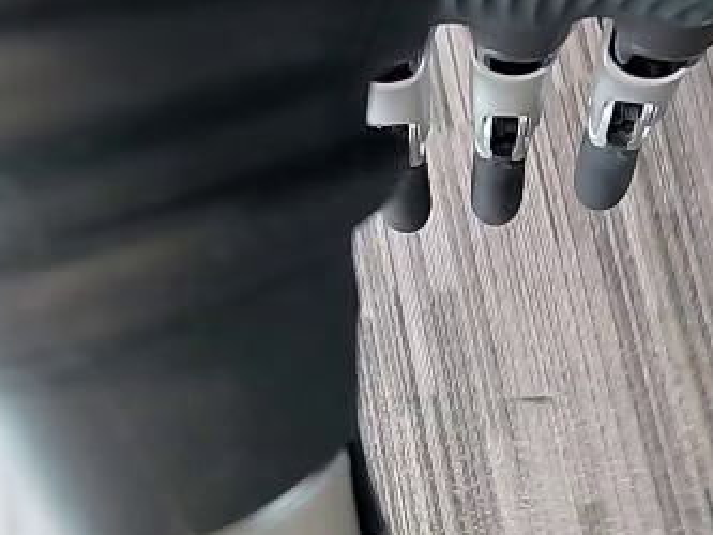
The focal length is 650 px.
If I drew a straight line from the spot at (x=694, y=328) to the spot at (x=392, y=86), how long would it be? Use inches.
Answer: 20.5
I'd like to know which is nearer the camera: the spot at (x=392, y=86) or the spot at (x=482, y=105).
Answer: spot at (x=392, y=86)
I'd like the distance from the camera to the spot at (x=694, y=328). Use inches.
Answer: 21.5
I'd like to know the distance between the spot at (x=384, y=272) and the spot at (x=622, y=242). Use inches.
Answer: 10.1
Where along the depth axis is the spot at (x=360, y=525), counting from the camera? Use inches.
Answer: 3.2
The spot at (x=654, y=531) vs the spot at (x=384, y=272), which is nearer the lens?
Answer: spot at (x=654, y=531)
